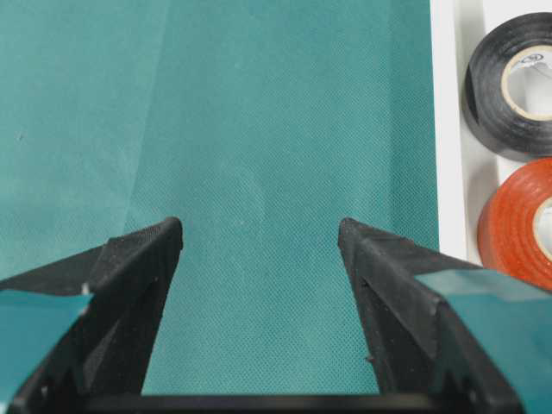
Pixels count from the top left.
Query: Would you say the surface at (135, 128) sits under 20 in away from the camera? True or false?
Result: True
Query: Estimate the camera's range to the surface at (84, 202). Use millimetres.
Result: 278
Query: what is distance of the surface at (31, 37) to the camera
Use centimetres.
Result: 31.4
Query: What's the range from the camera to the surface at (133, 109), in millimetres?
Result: 297
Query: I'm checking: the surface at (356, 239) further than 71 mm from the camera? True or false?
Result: True
